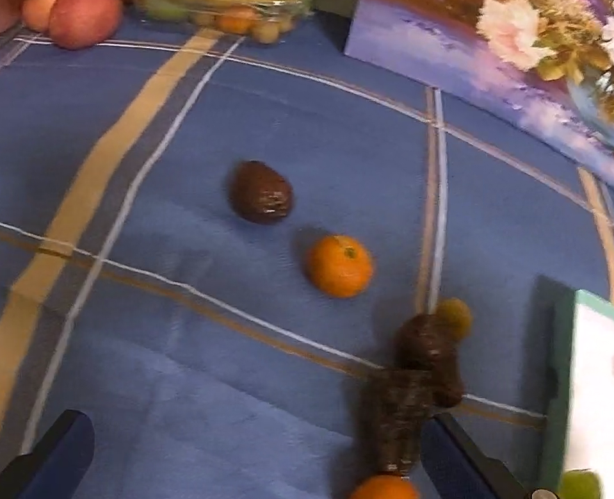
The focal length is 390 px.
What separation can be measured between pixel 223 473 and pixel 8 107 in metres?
0.338

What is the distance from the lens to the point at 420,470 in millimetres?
186

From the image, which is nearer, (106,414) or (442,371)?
(106,414)

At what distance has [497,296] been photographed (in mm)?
252

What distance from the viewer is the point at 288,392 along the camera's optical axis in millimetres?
194

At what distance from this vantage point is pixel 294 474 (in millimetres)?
173

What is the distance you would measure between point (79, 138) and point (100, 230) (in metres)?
0.091

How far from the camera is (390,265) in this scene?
0.245 m

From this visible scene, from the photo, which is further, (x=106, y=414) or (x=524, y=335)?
(x=524, y=335)

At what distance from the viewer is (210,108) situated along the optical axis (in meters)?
0.283

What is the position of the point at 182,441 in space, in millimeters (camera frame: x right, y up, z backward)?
(-60, -94, -170)

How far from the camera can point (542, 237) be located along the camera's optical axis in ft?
0.949

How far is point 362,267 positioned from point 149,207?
134mm

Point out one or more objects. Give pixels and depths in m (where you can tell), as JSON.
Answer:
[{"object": "small yellow-green fruit", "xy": [456, 316], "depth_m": 0.216}, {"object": "glass dish", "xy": [241, 11]}, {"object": "dark avocado", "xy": [260, 191], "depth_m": 0.225}]

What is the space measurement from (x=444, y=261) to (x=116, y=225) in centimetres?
21.2

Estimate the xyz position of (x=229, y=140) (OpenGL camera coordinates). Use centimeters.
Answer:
(-5.3, 7.8, -26.9)

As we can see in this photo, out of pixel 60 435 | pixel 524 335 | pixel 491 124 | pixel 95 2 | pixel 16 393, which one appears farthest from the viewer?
pixel 491 124

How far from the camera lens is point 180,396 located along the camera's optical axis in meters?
0.181
